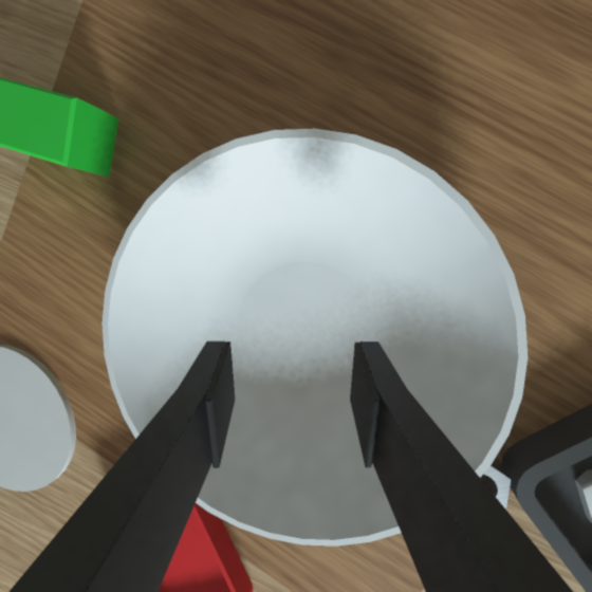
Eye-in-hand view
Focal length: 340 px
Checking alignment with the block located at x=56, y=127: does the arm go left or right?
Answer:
The block located at x=56, y=127? left.
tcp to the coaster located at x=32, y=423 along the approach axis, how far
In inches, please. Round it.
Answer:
Approximately 3 in.
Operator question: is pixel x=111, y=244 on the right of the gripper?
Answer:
No
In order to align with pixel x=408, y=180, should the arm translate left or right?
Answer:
Right.
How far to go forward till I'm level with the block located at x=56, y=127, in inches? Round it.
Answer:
About 3 in.
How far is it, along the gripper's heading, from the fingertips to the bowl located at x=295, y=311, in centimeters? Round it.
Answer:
Approx. 7 cm.
